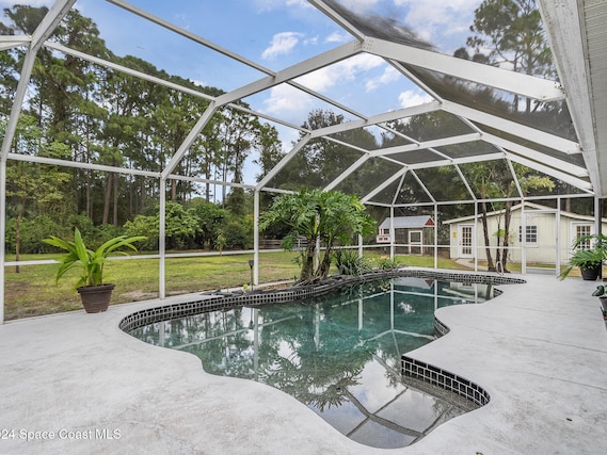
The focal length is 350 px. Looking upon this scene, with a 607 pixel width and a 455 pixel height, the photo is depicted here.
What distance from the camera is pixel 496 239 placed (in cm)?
1174

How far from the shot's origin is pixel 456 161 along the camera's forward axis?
9943 millimetres

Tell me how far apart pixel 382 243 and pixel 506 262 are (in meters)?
4.29

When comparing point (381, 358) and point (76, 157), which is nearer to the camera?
point (381, 358)

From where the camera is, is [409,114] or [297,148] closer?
[409,114]

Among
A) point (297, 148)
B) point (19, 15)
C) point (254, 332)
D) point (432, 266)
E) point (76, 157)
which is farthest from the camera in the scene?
point (432, 266)

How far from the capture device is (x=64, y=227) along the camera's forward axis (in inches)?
297

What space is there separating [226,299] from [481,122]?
5799mm

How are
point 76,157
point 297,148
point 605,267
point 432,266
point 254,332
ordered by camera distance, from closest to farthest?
point 254,332, point 76,157, point 297,148, point 605,267, point 432,266

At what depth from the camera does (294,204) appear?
8.20 metres

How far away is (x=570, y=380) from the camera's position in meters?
2.94

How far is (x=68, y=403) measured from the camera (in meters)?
2.71

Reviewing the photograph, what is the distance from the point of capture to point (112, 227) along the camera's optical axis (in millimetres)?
7971

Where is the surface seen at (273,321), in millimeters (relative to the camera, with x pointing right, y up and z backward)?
(-528, -1677, -6217)

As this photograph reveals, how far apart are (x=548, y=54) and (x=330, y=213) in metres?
5.86

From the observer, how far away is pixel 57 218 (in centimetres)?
743

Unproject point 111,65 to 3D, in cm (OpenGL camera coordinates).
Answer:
(-257, 218, -476)

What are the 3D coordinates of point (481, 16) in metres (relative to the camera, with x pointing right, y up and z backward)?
(1.44, 1.70, -2.74)

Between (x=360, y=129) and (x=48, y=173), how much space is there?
6.60 m

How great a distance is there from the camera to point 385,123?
7037mm

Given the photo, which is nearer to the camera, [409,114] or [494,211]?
[409,114]

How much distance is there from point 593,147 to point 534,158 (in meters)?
4.39

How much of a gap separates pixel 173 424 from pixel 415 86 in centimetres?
534
